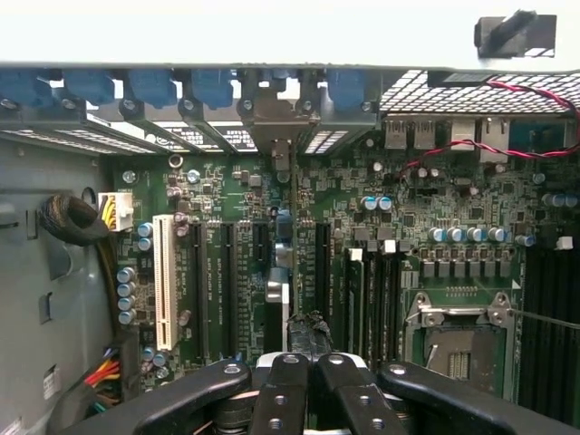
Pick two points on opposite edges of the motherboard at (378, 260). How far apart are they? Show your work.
Real span ≈ 27.3 cm
Opposite edges: (119, 253), (525, 264)
Span in the image = √((525 - 119)² + (264 - 253)²) = 406 px
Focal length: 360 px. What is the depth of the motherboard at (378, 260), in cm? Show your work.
Distance from the camera = focal length · real span / span in the image = 360 · 27.3 / 406 = 24.2 cm
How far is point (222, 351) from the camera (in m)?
0.238
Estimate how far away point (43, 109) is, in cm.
12.0
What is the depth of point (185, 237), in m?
0.232
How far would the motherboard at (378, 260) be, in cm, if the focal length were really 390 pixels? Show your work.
Distance from the camera = focal length · real span / span in the image = 390 · 27.3 / 406 = 26.2 cm
